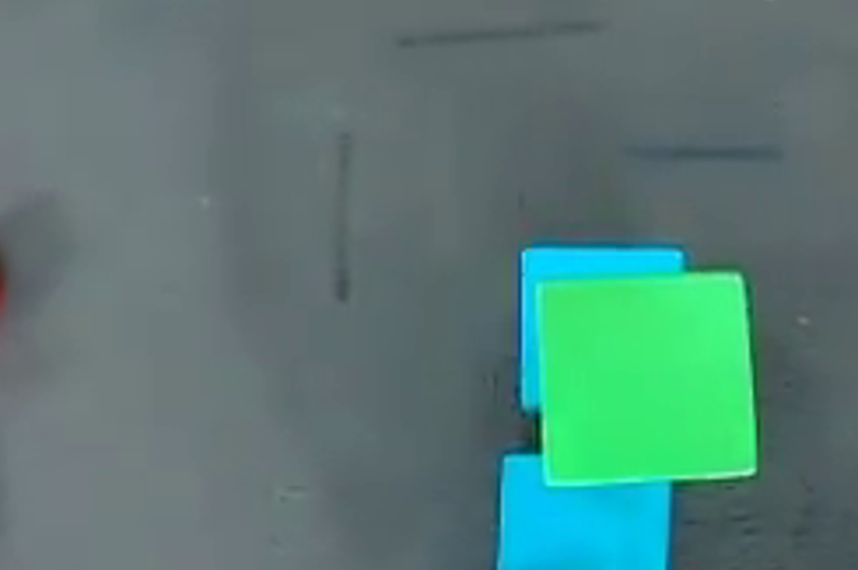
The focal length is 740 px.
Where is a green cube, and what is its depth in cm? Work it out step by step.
Location: (646, 351)
Edges: (544, 384), (750, 373)
Apparent size = sqrt((750 - 544)^2 + (384 - 373)^2) = 206 px
Actual size: about 2.9 cm
Distance from the camera = focal length * actual size / apparent size = 740 * 2.9 / 206 = 10.4 cm
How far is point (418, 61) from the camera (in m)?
0.17
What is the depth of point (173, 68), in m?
0.17
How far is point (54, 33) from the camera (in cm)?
18.0
